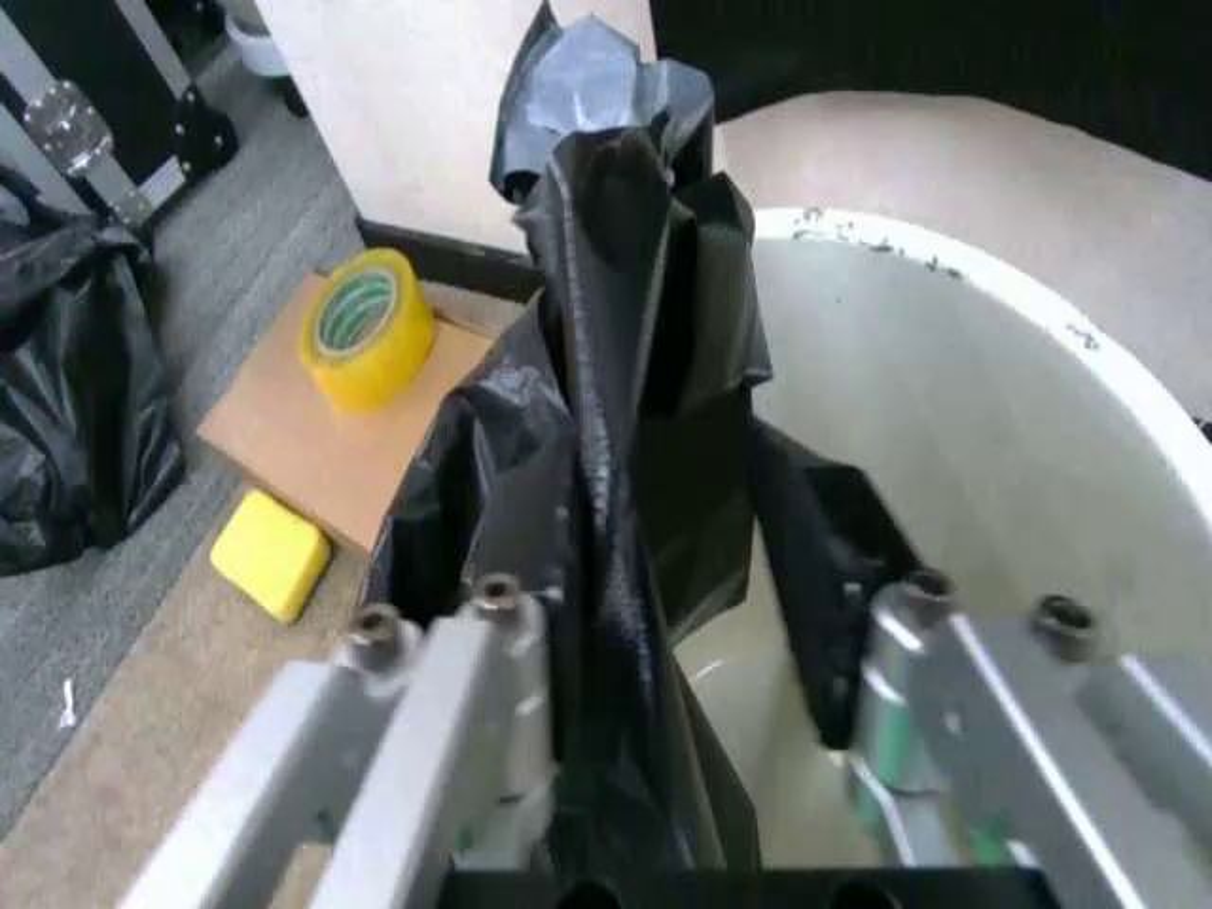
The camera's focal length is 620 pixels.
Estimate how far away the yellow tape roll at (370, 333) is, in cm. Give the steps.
Real span: about 12.9 cm
Edges: (329, 279), (408, 381)
Span in the image = sqrt((408 - 329)^2 + (381 - 279)^2) = 129 px
Distance from the camera = focal length * real span / span in the image = 620 * 12.9 / 129 = 62.0 cm
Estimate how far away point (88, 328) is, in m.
0.681
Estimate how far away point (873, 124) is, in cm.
35.0
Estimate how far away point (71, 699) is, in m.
0.631
